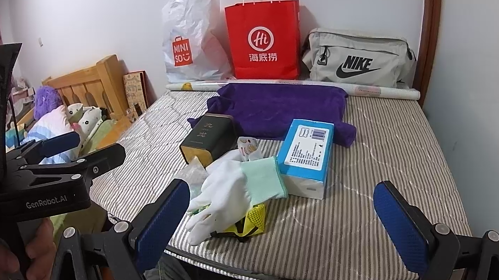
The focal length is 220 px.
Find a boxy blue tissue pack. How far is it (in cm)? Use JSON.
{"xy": [304, 155], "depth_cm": 37.4}
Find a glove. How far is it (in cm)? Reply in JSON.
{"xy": [237, 185], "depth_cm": 31.1}
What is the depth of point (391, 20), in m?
0.67
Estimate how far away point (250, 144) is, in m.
0.44
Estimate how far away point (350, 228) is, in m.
0.31
